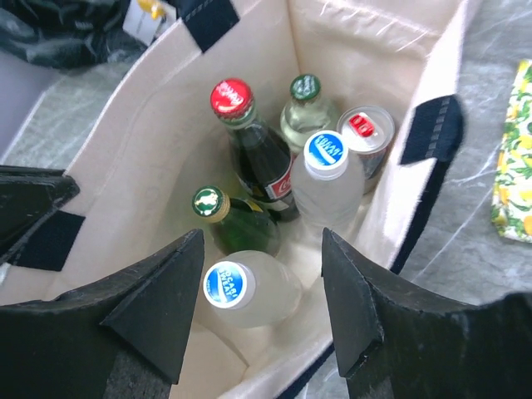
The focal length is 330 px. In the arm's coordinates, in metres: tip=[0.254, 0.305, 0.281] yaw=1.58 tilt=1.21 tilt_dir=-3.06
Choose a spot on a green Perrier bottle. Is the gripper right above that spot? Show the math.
Green Perrier bottle: at (243, 226)
Spot straight below the gripper: (313, 281)
Gap right in the image: about -0.052 m
Gap up in the image: about 0.040 m
Image right, in the arm's axes = (cos(yaw), sin(yaw)) = (cos(1.58), sin(1.58)) = (-0.009, 1.000)
Image up, in the arm's axes = (-sin(yaw), cos(yaw)) = (-1.000, -0.009)
Move = gap right * image right + gap up * image up = -0.052 * (-0.009, 1.000) + 0.040 * (-1.000, -0.009) = (-0.040, -0.052) m
New position = tip + move = (0.254, 0.305) + (-0.040, -0.052) = (0.214, 0.253) m
Length of the move = sqrt((-0.040)^2 + (-0.052)^2) = 0.066 m
Lined up (within 0.02 m)? 0.066 >= 0.02, so no
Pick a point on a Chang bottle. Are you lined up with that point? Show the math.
Chang bottle: at (309, 112)
Spot straight below the gripper: (313, 281)
Gap right in the image: about 0.014 m
Gap up in the image: about 0.143 m
Image right, in the arm's axes = (cos(yaw), sin(yaw)) = (cos(1.58), sin(1.58)) = (-0.009, 1.000)
Image up, in the arm's axes = (-sin(yaw), cos(yaw)) = (-1.000, -0.009)
Move = gap right * image right + gap up * image up = 0.014 * (-0.009, 1.000) + 0.143 * (-1.000, -0.009) = (-0.143, 0.013) m
New position = tip + move = (0.254, 0.305) + (-0.143, 0.013) = (0.111, 0.318) m
Length of the move = sqrt((-0.143)^2 + 0.013^2) = 0.144 m
Lined up (within 0.02 m)? 0.144 >= 0.02, so no
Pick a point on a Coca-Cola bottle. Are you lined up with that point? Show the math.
Coca-Cola bottle: at (261, 158)
Spot straight below the gripper: (313, 281)
Gap right in the image: about -0.023 m
Gap up in the image: about 0.084 m
Image right, in the arm's axes = (cos(yaw), sin(yaw)) = (cos(1.58), sin(1.58)) = (-0.009, 1.000)
Image up, in the arm's axes = (-sin(yaw), cos(yaw)) = (-1.000, -0.009)
Move = gap right * image right + gap up * image up = -0.023 * (-0.009, 1.000) + 0.084 * (-1.000, -0.009) = (-0.084, -0.024) m
New position = tip + move = (0.254, 0.305) + (-0.084, -0.024) = (0.170, 0.281) m
Length of the move = sqrt((-0.084)^2 + (-0.024)^2) = 0.087 m
Lined up (within 0.02 m)? 0.087 >= 0.02, so no
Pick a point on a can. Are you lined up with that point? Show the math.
Can: at (366, 126)
Spot straight below the gripper: (313, 281)
Gap right in the image: about 0.066 m
Gap up in the image: about 0.129 m
Image right, in the arm's axes = (cos(yaw), sin(yaw)) = (cos(1.58), sin(1.58)) = (-0.009, 1.000)
Image up, in the arm's axes = (-sin(yaw), cos(yaw)) = (-1.000, -0.009)
Move = gap right * image right + gap up * image up = 0.066 * (-0.009, 1.000) + 0.129 * (-1.000, -0.009) = (-0.130, 0.065) m
New position = tip + move = (0.254, 0.305) + (-0.130, 0.065) = (0.124, 0.370) m
Length of the move = sqrt((-0.130)^2 + 0.065^2) = 0.145 m
Lined up (within 0.02 m)? 0.145 >= 0.02, so no
